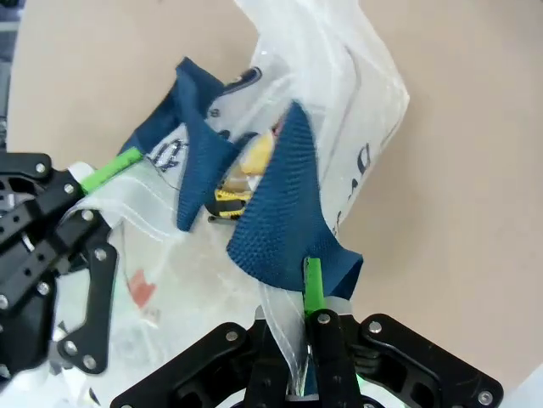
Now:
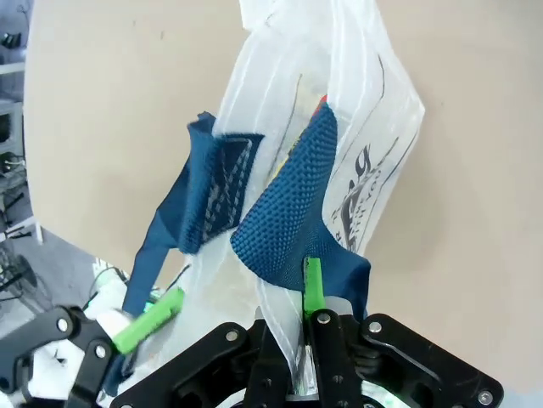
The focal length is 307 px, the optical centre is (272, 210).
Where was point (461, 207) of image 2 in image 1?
[436, 202]
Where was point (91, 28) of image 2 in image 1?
out of view
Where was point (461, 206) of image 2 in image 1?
[435, 201]
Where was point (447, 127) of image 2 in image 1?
[430, 120]
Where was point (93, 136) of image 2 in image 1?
[77, 93]
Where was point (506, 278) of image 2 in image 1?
[474, 280]
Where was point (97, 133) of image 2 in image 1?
[82, 90]
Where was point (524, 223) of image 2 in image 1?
[498, 227]
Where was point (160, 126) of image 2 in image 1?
[145, 88]
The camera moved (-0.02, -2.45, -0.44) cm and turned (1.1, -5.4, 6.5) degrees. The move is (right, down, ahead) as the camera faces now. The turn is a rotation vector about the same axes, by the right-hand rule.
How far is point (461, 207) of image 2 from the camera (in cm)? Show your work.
In image 1: (436, 202)
Lens distortion: too large to triangulate
Depth by eye ≈ 32.5 cm
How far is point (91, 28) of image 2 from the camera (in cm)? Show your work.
In image 1: out of view, so can't triangulate
Depth by eye ≈ 36.8 cm
